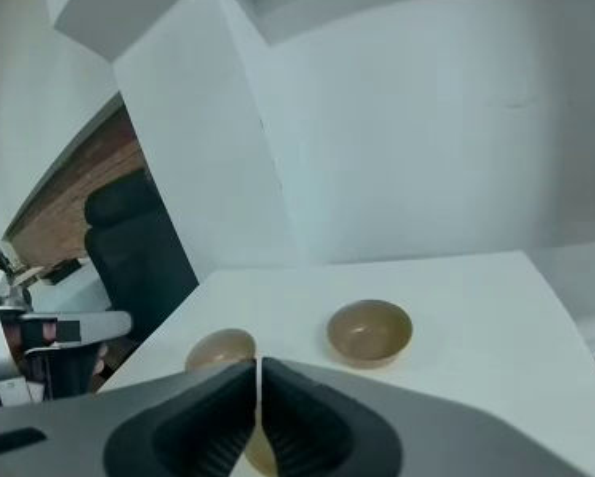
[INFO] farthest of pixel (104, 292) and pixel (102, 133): pixel (104, 292)
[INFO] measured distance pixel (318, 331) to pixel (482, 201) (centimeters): 54
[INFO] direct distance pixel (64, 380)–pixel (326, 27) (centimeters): 78
